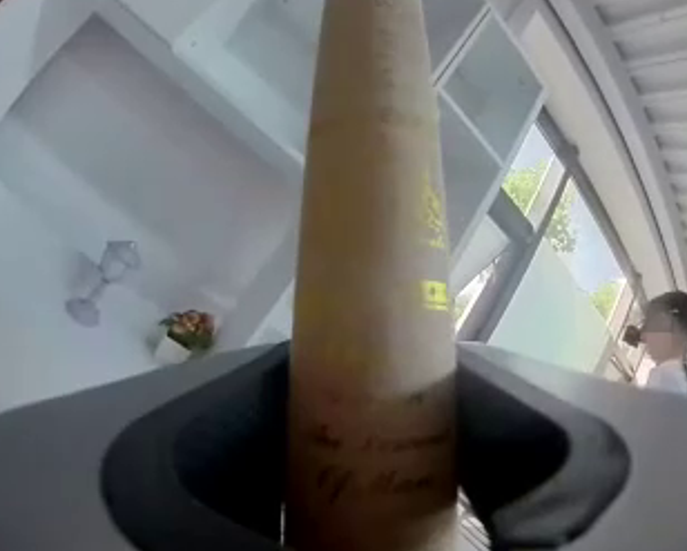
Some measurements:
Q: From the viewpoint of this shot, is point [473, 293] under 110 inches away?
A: Yes.
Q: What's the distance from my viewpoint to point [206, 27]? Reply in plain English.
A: From where the picture was taken, point [206, 27] is about 18.1 inches away.
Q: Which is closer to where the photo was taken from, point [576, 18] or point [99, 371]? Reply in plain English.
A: Of point [576, 18] and point [99, 371], the shallower in depth is point [99, 371].
